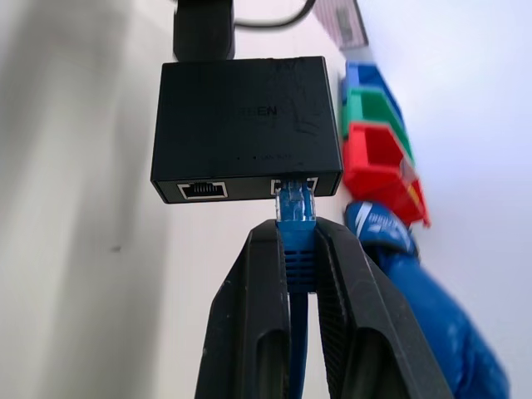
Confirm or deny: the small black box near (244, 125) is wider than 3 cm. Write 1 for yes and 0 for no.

1

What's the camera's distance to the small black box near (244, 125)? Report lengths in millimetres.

109 mm.

